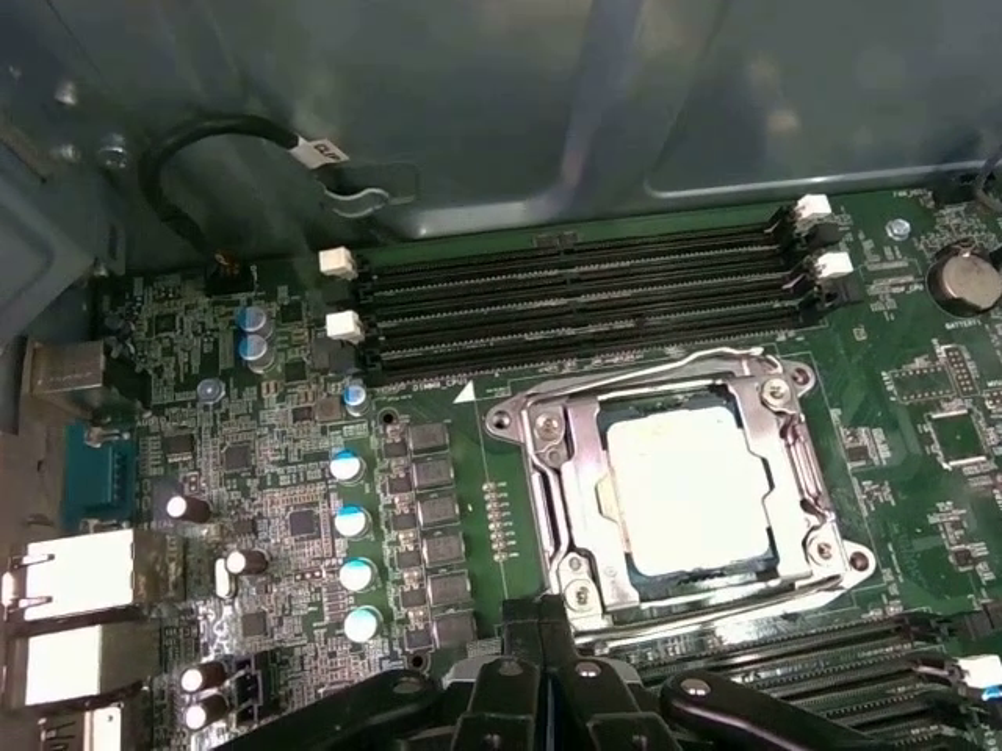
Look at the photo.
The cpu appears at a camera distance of 17.1 centimetres.
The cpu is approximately 4.4 centimetres in width.
